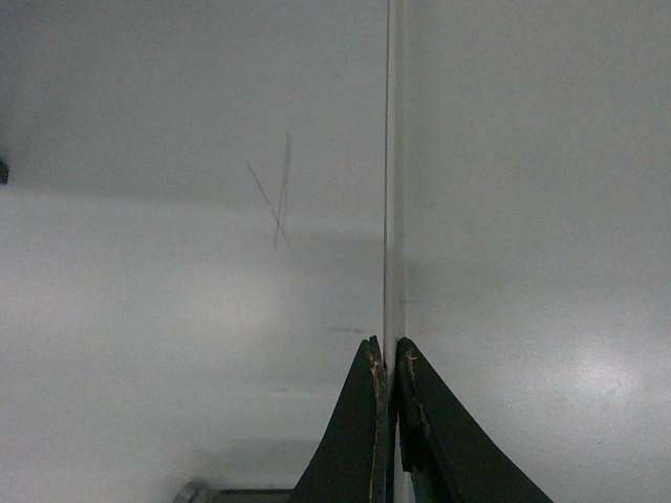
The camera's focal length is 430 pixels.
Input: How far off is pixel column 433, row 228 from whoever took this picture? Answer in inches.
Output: 4.8 inches, roughly.
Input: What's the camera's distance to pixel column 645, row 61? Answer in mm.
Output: I'd say 137 millimetres.
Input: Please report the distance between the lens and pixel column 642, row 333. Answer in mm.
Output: Close to 117 millimetres.
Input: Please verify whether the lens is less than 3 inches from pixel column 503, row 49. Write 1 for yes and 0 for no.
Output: 0
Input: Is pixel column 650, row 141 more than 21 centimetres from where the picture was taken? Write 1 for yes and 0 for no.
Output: 0
